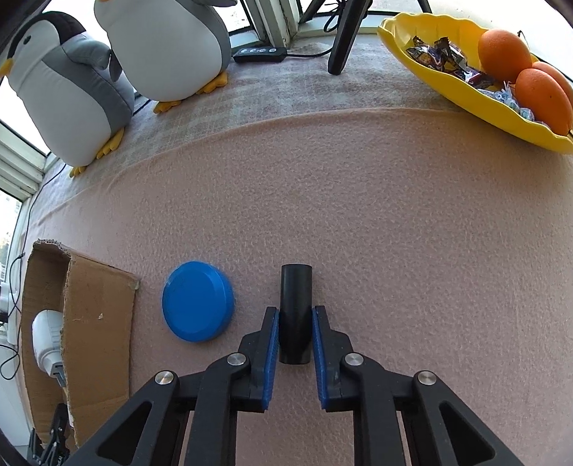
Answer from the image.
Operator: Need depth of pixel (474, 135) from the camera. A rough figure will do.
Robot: 5in
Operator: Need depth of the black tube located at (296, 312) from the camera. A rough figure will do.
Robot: 5in
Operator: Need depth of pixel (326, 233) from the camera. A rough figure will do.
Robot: 5in
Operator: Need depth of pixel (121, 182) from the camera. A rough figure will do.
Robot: 8in
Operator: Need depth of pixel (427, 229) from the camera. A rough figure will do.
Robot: 5in
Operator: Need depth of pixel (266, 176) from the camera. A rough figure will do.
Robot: 6in
